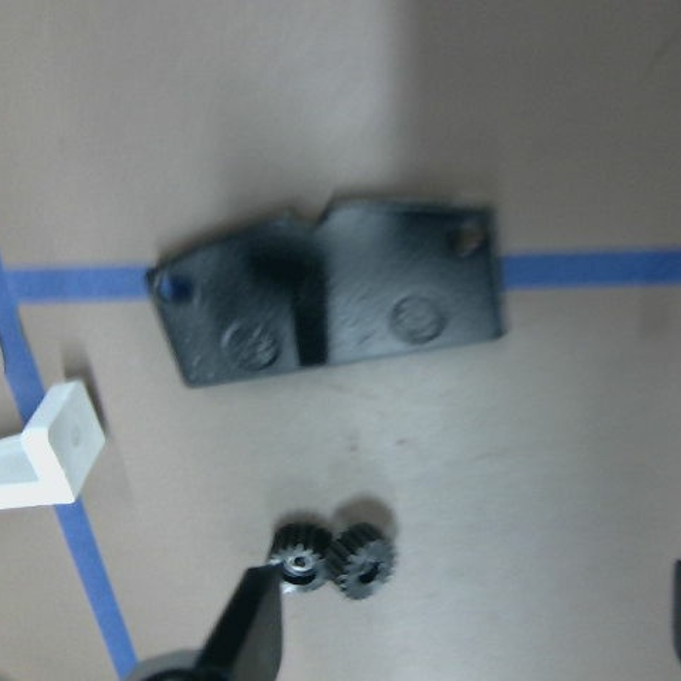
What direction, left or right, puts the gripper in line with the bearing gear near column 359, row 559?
To line up with the bearing gear near column 359, row 559, the gripper must shift left.
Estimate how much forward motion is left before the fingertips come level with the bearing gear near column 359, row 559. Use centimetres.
For the fingertips to be even with the bearing gear near column 359, row 559, the arm must advance 4.5 centimetres.
